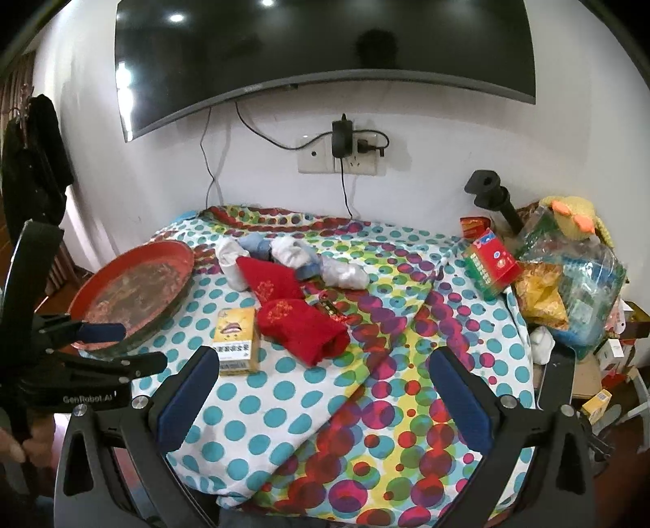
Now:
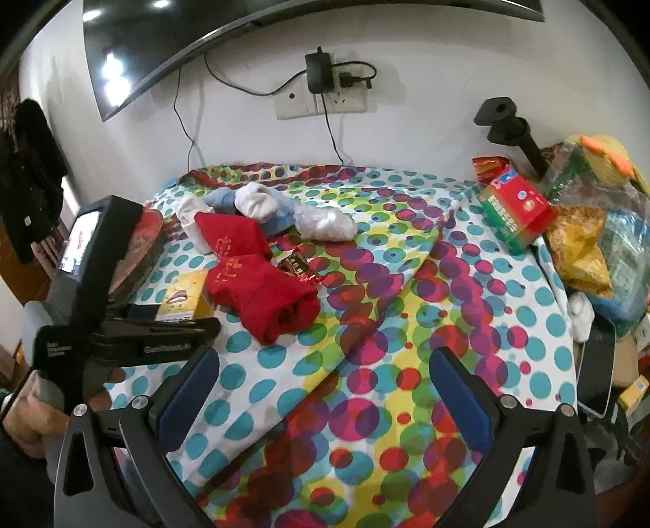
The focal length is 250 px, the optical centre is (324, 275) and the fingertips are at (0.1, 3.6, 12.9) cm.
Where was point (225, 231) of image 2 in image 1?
[266, 276]
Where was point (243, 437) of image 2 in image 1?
[304, 432]
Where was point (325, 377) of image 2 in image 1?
[357, 387]
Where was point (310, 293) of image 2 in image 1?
[344, 330]
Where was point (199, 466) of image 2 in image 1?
[268, 457]
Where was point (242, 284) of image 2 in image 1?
[294, 323]
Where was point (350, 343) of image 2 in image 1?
[373, 365]
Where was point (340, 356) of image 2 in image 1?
[367, 373]
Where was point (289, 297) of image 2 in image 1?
[331, 334]
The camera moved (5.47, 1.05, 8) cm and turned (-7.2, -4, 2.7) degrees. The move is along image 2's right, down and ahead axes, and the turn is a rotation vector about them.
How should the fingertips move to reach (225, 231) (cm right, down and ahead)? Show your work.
Match in image 1: (266, 276)
Lens distortion: too large to triangulate
Estimated depth ≈ 25.8 cm
Right of the camera ≈ -11.0 cm
Down from the camera ≈ -4.9 cm
From the fingertips = (right, down, depth) - fingertips = (-11.0, -4.9, 25.8) - (0.1, 3.6, 12.9) = (-11.1, -8.5, 12.9) cm
If I closed now, would that point be between the fingertips? no
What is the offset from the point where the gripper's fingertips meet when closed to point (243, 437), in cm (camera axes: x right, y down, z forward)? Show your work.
Match in image 1: (304, 432)
Lens distortion: too large to triangulate
Estimated depth ≈ 13.2 cm
Right of the camera ≈ -5.3 cm
Down from the camera ≈ 10.6 cm
From the fingertips = (right, down, depth) - fingertips = (-5.3, 10.6, 13.2) - (0.1, 3.6, 12.9) = (-5.4, 7.0, 0.3) cm
If I closed now, would that point be between the fingertips? no
